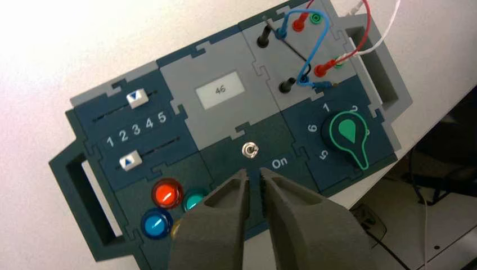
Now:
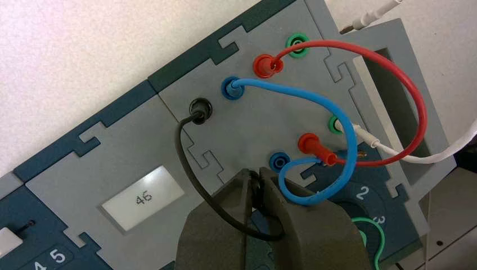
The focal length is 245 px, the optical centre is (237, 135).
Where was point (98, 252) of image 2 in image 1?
[185, 120]
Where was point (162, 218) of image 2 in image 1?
[229, 104]
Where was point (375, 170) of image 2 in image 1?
[360, 95]
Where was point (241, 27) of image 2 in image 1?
[288, 6]
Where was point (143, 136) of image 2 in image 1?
[229, 52]
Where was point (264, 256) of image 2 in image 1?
[288, 144]
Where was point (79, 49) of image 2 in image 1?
[183, 29]
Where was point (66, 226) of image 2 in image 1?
[172, 98]
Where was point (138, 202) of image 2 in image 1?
[216, 91]
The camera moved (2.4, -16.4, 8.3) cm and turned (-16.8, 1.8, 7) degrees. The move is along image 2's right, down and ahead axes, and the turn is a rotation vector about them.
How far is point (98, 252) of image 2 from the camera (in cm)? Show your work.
Same point in image 1: (185, 120)
Lens distortion: small
Without the rotation = (185, 120) rotated by (16.8, -1.8, -7) degrees = (167, 52)
Parallax in y = 52 - 252 = -200 px
Pixels from centre = 52 - 135 = -83 px
Depth = (focal length * move down - pixels from centre * move ahead) / parallax = (245 * (-16.4) - (-83) * 8.3) / (-200) = (-4018 - (-688.9)) / (-200) = -3329.1 / (-200) = 16.6 cm
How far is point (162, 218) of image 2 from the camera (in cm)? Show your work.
Same point in image 1: (229, 104)
Lens distortion: small
Without the rotation = (229, 104) rotated by (16.8, -1.8, -7) degrees = (212, 28)
Parallax in y = 28 - 218 = -190 px
Pixels from centre = 28 - 135 = -107 px
Depth = (focal length * move down - pixels from centre * move ahead) / parallax = (245 * (-16.4) - (-107) * 8.3) / (-190) = (-4018 - (-888.1)) / (-190) = -3129.9 / (-190) = 16.5 cm
